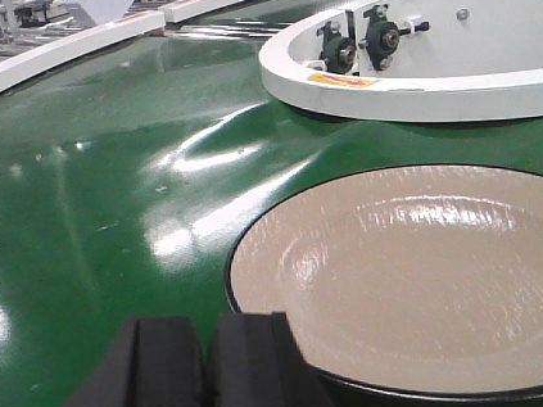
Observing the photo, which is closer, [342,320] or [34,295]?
[342,320]

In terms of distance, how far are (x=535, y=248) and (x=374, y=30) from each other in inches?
28.96

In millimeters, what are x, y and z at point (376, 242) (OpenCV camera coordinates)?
(64, 24, 397)

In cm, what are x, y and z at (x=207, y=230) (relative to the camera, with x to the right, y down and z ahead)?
(-5.1, 2.2, 50.5)

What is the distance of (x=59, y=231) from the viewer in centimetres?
54.2

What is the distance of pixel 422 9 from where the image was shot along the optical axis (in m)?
1.086

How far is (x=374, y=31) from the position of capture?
40.96 inches

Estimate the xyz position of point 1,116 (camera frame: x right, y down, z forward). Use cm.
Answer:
(-41.1, -13.4, 93.1)

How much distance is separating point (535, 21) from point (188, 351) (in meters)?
1.113

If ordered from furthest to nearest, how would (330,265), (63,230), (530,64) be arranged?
(530,64), (63,230), (330,265)

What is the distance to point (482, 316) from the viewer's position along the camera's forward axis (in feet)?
1.100

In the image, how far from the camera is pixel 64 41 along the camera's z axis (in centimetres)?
121.2

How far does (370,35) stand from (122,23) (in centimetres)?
54.7

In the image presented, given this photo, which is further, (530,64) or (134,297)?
(530,64)

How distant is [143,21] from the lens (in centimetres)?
133.1

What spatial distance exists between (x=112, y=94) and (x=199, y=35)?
35.8 centimetres

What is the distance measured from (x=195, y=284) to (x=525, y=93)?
34.7 centimetres

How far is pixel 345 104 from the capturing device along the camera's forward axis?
663mm

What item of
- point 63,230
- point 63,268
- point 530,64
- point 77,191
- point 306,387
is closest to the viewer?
point 306,387

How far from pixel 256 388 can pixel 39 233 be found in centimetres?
49.5

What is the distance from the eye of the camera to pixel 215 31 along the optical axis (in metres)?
1.243

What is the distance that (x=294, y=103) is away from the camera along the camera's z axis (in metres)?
0.728

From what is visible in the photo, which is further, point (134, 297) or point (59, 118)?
point (59, 118)
